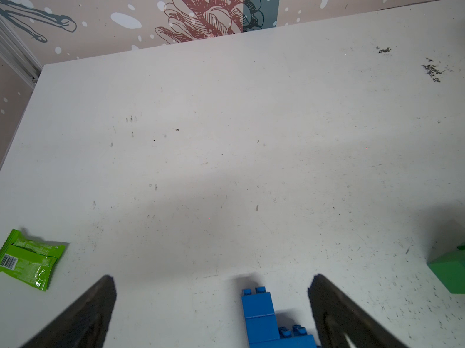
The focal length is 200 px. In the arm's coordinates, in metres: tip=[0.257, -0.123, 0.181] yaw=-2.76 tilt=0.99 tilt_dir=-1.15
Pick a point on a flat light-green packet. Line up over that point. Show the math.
Flat light-green packet: at (27, 261)
Where the gripper would land: (218, 290)
Offset right in the picture ≈ -0.251 m
Offset up in the picture ≈ 0.031 m
Picture right, in the arm's axes = (cos(yaw), sin(yaw)) = (cos(-2.76), sin(-2.76)) = (-0.928, -0.372)
Picture up, in the arm's axes = (-sin(yaw), cos(yaw)) = (0.372, -0.928)
Move = offset right × picture right + offset up × picture up = -0.251 × (-0.928, -0.372) + 0.031 × (0.372, -0.928) = (0.244, 0.065) m
Target = tip + move = (0.257, -0.123) + (0.244, 0.065) = (0.501, -0.058) m
Length of the move = √(0.244² + 0.065²) = 0.253 m
Lined up before moving (within 0.02 m)? 0.253 ≥ 0.02, so no
